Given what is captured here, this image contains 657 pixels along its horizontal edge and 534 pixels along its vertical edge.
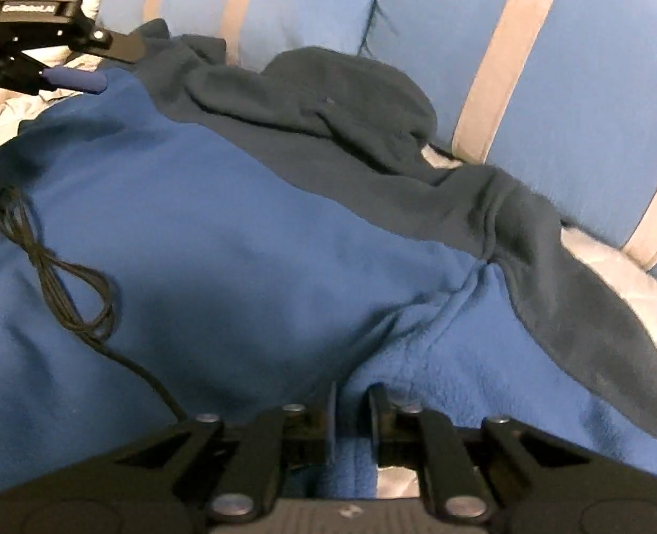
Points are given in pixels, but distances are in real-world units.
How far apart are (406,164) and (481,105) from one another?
111 mm

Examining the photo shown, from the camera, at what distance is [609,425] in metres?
0.180

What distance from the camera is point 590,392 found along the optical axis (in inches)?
7.85

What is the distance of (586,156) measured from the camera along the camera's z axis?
0.317 meters

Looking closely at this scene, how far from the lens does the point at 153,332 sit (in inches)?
8.16

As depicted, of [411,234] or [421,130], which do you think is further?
[421,130]

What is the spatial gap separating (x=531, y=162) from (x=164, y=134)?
1.169ft

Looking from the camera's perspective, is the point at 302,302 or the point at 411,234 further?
the point at 411,234

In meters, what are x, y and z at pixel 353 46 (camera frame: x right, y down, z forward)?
(0.027, -0.273, 0.442)

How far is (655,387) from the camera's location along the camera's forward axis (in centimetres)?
19.1

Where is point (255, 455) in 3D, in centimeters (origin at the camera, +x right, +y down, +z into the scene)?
(-1.4, 3.6, 7.0)

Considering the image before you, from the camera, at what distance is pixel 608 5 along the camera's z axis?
252 mm

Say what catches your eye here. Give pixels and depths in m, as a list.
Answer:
- hoodie [223, 232]: 0.261 m

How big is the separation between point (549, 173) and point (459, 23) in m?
0.181

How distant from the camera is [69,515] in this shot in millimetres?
44

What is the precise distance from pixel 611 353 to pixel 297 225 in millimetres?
236

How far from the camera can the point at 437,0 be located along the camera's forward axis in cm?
35.0

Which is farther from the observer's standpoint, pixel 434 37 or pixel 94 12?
pixel 94 12
